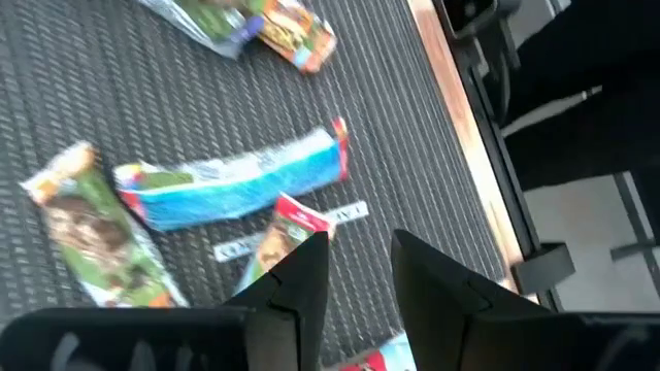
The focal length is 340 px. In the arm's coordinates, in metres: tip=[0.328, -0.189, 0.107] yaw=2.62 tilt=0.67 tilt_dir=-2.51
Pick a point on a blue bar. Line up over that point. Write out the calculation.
Blue bar: pixel (232, 186)
Spot straight below the gripper: (296, 261)
Error right in the image ≈ -0.041 m
Error up in the image ≈ 0.040 m
Image right, in the arm's axes = (cos(yaw), sin(yaw)) = (cos(2.62), sin(2.62)) = (-0.867, 0.498)
Image up, in the arm's axes = (-sin(yaw), cos(yaw)) = (-0.498, -0.867)
Move = error right * image right + error up * image up = -0.041 * (-0.867, 0.498) + 0.040 * (-0.498, -0.867) = (0.016, -0.055) m
New position = tip + move = (0.328, -0.189) + (0.016, -0.055) = (0.344, -0.244) m
Length of the move = sqrt(0.016^2 + (-0.055)^2) = 0.057 m
Lined up before the move (within 0.02 m)? 0.057 >= 0.02, so no
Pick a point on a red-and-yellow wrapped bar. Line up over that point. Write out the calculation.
Red-and-yellow wrapped bar: pixel (284, 236)
Spot straight below the gripper: (296, 261)
Error right in the image ≈ -0.012 m
Error up in the image ≈ 0.013 m
Image right, in the arm's axes = (cos(yaw), sin(yaw)) = (cos(2.62), sin(2.62)) = (-0.867, 0.498)
Image up, in the arm's axes = (-sin(yaw), cos(yaw)) = (-0.498, -0.867)
Move = error right * image right + error up * image up = -0.012 * (-0.867, 0.498) + 0.013 * (-0.498, -0.867) = (0.004, -0.017) m
New position = tip + move = (0.328, -0.189) + (0.004, -0.017) = (0.332, -0.206) m
Length of the move = sqrt(0.004^2 + (-0.017)^2) = 0.017 m
Lined up before the move (within 0.02 m)? 0.017 < 0.02, so yes
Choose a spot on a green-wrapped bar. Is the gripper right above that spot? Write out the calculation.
Green-wrapped bar: pixel (98, 239)
Spot straight below the gripper: (296, 261)
Error right in the image ≈ -0.103 m
Error up in the image ≈ 0.008 m
Image right, in the arm's axes = (cos(yaw), sin(yaw)) = (cos(2.62), sin(2.62)) = (-0.867, 0.498)
Image up, in the arm's axes = (-sin(yaw), cos(yaw)) = (-0.498, -0.867)
Move = error right * image right + error up * image up = -0.103 * (-0.867, 0.498) + 0.008 * (-0.498, -0.867) = (0.085, -0.058) m
New position = tip + move = (0.328, -0.189) + (0.085, -0.058) = (0.413, -0.247) m
Length of the move = sqrt(0.085^2 + (-0.058)^2) = 0.103 m
Lined up (within 0.02 m)? 0.103 >= 0.02, so no
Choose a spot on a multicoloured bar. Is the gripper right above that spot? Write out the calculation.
Multicoloured bar: pixel (262, 24)
Spot straight below the gripper: (296, 261)
Error right in the image ≈ -0.030 m
Error up in the image ≈ 0.149 m
Image right, in the arm's axes = (cos(yaw), sin(yaw)) = (cos(2.62), sin(2.62)) = (-0.867, 0.498)
Image up, in the arm's axes = (-sin(yaw), cos(yaw)) = (-0.498, -0.867)
Move = error right * image right + error up * image up = -0.030 * (-0.867, 0.498) + 0.149 * (-0.498, -0.867) = (-0.048, -0.144) m
New position = tip + move = (0.328, -0.189) + (-0.048, -0.144) = (0.280, -0.333) m
Length of the move = sqrt((-0.048)^2 + (-0.144)^2) = 0.152 m
Lined up (within 0.02 m)? 0.152 >= 0.02, so no
